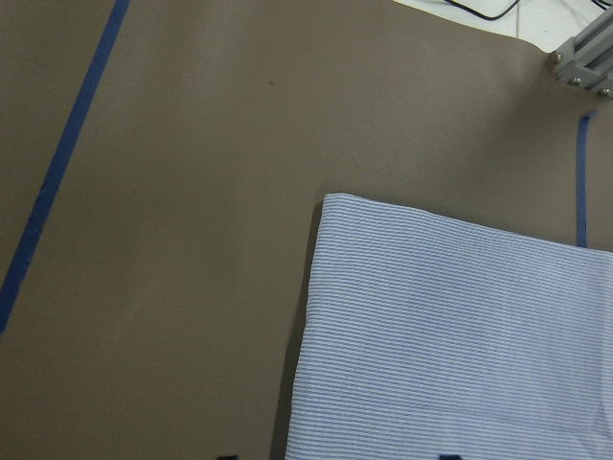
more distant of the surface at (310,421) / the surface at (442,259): the surface at (442,259)
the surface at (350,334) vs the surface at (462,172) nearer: the surface at (350,334)
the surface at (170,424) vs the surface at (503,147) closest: the surface at (170,424)
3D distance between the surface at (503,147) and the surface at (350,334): 208 mm
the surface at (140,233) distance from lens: 286 mm
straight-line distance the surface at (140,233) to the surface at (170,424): 118 mm
